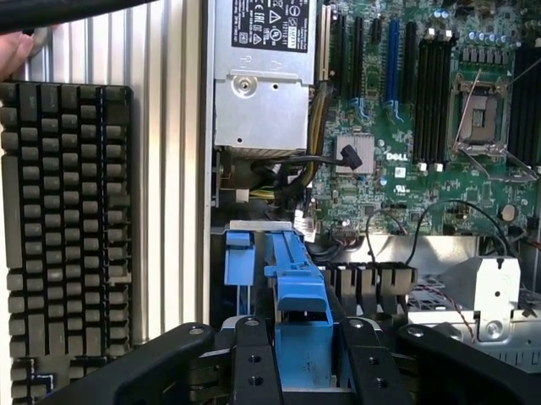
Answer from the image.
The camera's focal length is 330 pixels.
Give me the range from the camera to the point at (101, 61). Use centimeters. around 35.9 cm
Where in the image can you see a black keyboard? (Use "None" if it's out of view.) (64, 218)
